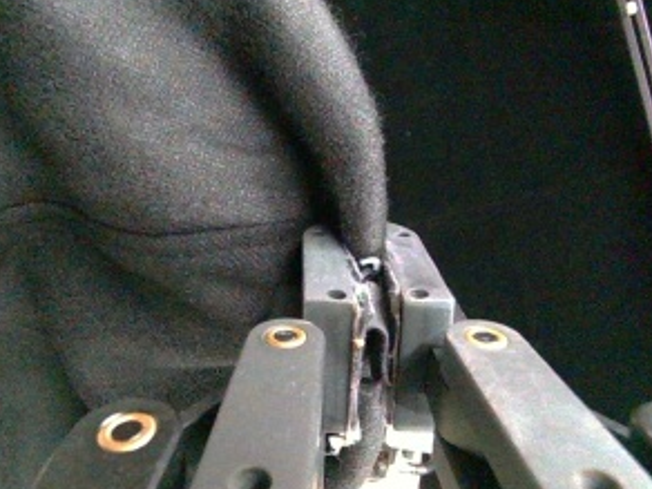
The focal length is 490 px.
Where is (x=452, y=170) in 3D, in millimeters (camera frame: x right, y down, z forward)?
(310, -181, 1197)

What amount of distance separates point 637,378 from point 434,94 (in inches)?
31.00

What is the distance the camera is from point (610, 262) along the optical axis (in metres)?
1.057

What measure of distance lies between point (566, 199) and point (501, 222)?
5.77 inches

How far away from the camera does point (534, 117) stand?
3.585 ft

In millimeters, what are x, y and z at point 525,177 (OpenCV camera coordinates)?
(458, -154, 1118)

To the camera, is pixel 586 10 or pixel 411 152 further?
pixel 411 152

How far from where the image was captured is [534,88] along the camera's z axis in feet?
3.559

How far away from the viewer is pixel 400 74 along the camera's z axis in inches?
48.02

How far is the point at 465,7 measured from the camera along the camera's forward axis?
3.707 feet

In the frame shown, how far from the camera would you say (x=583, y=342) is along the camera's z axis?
110.9 centimetres

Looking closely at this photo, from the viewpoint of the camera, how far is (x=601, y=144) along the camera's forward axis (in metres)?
1.035

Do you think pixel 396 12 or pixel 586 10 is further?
pixel 396 12

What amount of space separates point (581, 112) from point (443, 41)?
357 millimetres

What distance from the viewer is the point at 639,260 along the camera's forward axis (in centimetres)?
103.0

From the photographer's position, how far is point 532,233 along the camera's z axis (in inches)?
44.42

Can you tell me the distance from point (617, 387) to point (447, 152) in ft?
2.148

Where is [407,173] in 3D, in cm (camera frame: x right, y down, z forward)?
(20.9, -18.4, 125.0)

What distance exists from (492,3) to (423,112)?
0.282 m

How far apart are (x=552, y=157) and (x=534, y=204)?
11.0 cm
